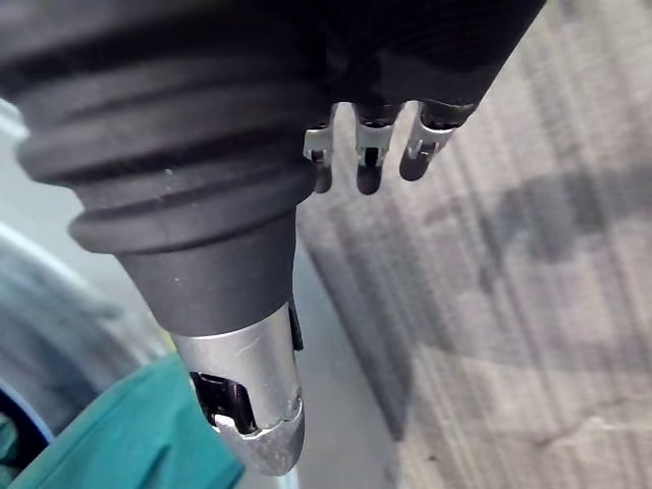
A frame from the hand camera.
The camera is separated from the surface at 623,118 by 28.8 cm.
As far as I can tell, the surface at 361,381 is 43.8 cm from the camera.
Comparing the surface at 263,366 with the surface at 141,332, the nearer to the camera is the surface at 263,366.
Going straight from the surface at 263,366 to the surface at 623,118 covers 40.8 cm.
Of the surface at 555,435 and the surface at 279,289, the shallower in depth is the surface at 279,289.
A string stretched from the surface at 361,381 to the surface at 230,87 would measure 45.0 cm.
The scene depth at the surface at 230,87 is 4.4 cm.
